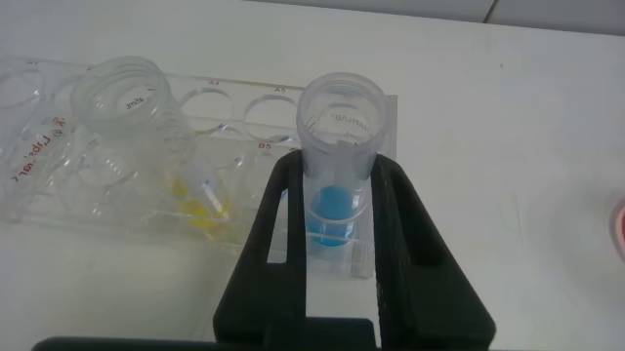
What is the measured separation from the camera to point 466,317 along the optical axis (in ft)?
0.223

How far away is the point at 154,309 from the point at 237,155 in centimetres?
11.2

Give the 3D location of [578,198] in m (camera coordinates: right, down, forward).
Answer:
(0.187, 0.014, 0.219)

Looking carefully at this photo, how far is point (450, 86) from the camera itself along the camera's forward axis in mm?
269

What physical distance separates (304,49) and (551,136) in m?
0.217

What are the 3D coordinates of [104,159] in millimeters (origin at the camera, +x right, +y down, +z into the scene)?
(-151, -14, 230)

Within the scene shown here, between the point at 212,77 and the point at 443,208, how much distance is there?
21.4 cm

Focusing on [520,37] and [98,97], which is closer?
[98,97]

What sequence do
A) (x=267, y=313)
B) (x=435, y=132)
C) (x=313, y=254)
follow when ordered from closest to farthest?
(x=267, y=313), (x=313, y=254), (x=435, y=132)

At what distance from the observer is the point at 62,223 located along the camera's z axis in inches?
8.35

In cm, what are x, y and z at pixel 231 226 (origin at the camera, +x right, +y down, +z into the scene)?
(-5.1, 3.1, 20.6)

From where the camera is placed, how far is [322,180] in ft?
0.403

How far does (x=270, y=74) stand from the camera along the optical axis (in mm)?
277

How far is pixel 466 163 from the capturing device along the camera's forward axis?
232 millimetres

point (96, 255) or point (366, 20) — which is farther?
point (366, 20)

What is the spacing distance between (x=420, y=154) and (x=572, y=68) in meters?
0.176

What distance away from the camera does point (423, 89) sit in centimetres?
26.7

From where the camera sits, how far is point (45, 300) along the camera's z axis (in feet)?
0.624

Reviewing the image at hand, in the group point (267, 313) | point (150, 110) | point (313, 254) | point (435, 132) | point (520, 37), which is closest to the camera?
point (267, 313)

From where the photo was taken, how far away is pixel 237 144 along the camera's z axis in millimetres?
238

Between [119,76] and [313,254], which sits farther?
[313,254]

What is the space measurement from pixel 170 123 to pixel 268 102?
0.149 m

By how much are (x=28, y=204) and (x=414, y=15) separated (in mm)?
363
